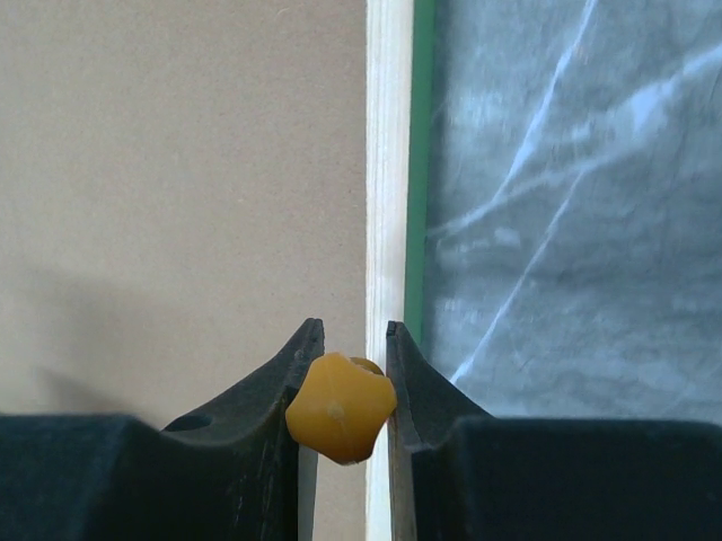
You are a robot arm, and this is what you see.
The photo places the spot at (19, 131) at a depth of 267 millimetres.
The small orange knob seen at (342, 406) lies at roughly 83 millimetres from the camera.
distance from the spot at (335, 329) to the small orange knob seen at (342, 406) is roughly 128 millimetres
